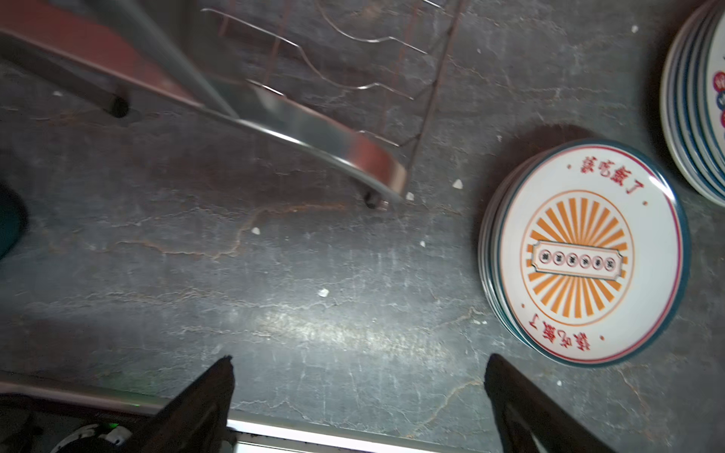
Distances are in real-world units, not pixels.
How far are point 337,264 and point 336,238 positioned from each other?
0.075 feet

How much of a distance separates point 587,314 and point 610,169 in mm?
121

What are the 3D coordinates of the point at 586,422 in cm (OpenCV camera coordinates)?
(23.3, 18.9, 26.1)

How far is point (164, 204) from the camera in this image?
0.22 meters

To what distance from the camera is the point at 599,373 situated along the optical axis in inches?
10.31

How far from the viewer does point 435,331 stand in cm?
24.4

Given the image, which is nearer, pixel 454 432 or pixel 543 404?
pixel 543 404

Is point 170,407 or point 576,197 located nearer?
point 170,407

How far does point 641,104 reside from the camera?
0.26 meters

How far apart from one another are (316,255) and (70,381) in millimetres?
227

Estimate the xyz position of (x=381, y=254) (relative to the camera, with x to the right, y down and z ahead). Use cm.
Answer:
(2.0, 2.6, 23.8)

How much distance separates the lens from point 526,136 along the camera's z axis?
9.86 inches

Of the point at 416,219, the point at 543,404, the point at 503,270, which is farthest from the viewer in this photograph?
the point at 416,219

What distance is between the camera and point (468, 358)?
0.25m

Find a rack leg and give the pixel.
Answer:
(373,200)

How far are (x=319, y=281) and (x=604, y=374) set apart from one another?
306 millimetres

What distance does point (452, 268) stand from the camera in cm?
24.5

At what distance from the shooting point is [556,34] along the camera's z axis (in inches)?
9.92
